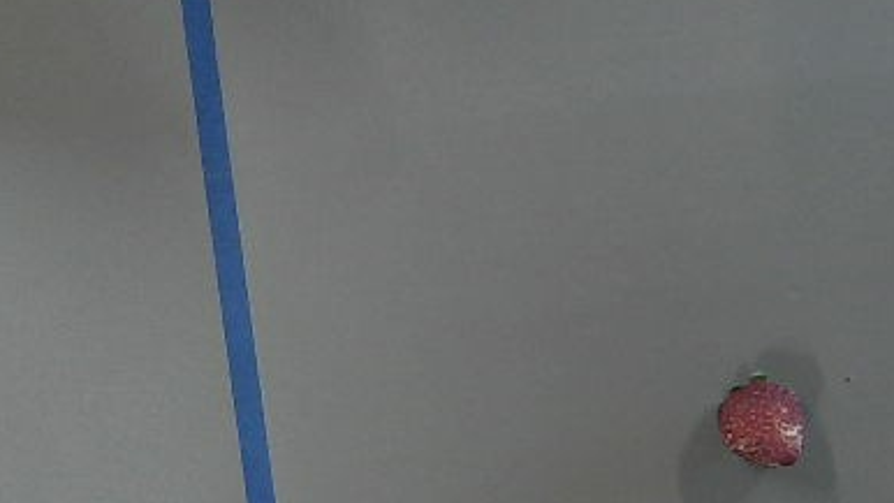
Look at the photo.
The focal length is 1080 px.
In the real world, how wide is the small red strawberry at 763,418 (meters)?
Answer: 0.031
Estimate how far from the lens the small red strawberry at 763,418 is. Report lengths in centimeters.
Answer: 37.7
